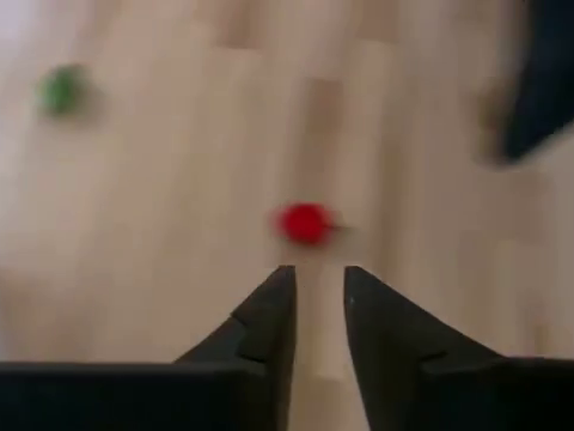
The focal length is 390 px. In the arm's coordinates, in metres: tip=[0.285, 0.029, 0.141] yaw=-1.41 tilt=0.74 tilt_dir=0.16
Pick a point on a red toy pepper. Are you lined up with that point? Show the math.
Red toy pepper: pixel (305, 219)
Where the gripper would land, going straight down: (304, 337)
Gap right in the picture ~ 0.001 m
Gap up in the picture ~ 0.074 m
Picture right, in the arm's axes = (cos(yaw), sin(yaw)) = (cos(-1.41), sin(-1.41)) = (0.160, -0.987)
Picture up, in the arm's axes = (-sin(yaw), cos(yaw)) = (0.987, 0.160)
Move = gap right * picture right + gap up * picture up = 0.001 * (0.160, -0.987) + 0.074 * (0.987, 0.160) = (0.073, 0.011) m
Goal = tip + move = (0.285, 0.029) + (0.073, 0.011) = (0.358, 0.040) m
Distance to move = sqrt(0.073**2 + 0.011**2) = 0.074 m
Lined up (within 0.02 m)? 0.074 >= 0.02, so no
